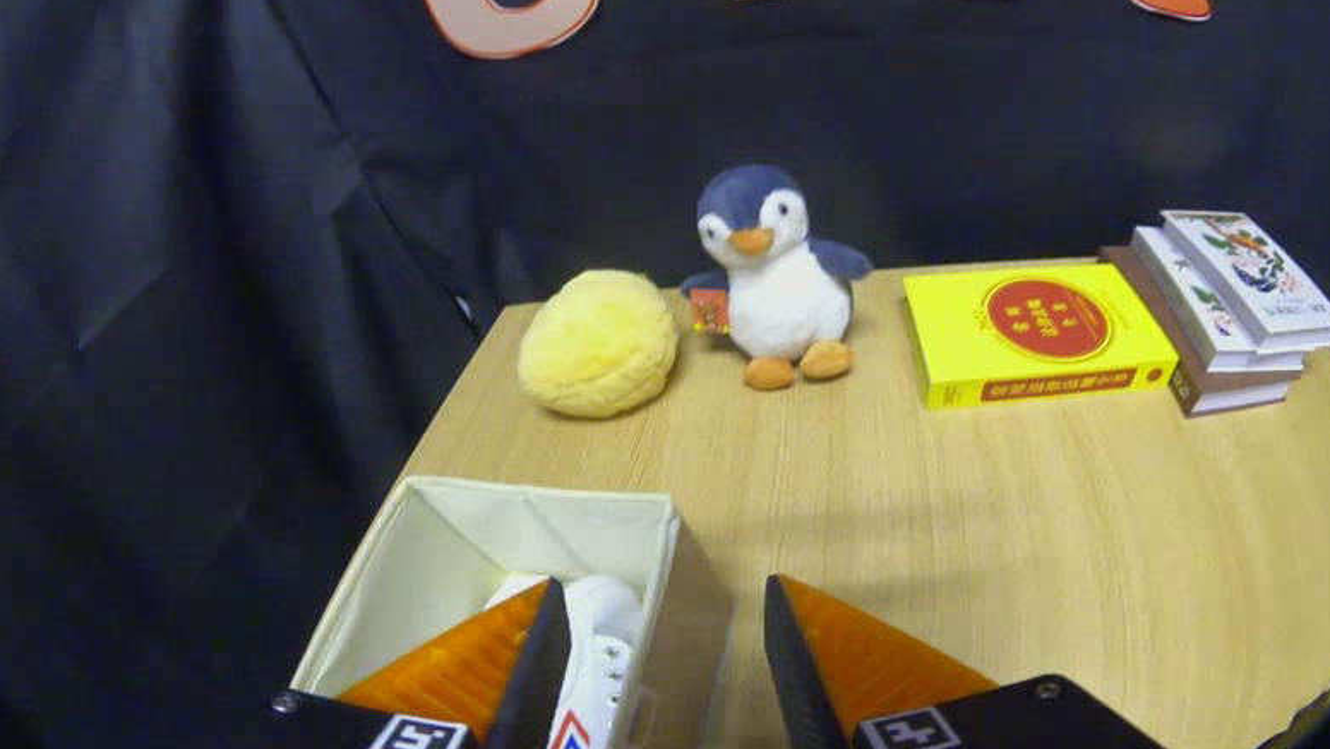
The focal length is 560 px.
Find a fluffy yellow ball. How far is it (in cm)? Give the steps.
Location: (597, 341)
Opposite edges: (528, 328), (675, 362)
Size in the image = sqrt((675 - 528)^2 + (362 - 328)^2) = 151 px
True size: about 14.8 cm
Depth = focal length * true size / size in the image = 560 * 14.8 / 151 = 54.9 cm
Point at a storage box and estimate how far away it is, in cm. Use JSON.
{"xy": [437, 527], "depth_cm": 34.2}
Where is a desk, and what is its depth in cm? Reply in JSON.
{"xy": [1089, 544], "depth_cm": 31.0}
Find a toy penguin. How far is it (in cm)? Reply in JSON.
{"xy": [777, 278], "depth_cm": 50.2}
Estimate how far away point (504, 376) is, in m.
0.684
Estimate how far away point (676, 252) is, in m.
0.851
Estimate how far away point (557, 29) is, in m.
0.618
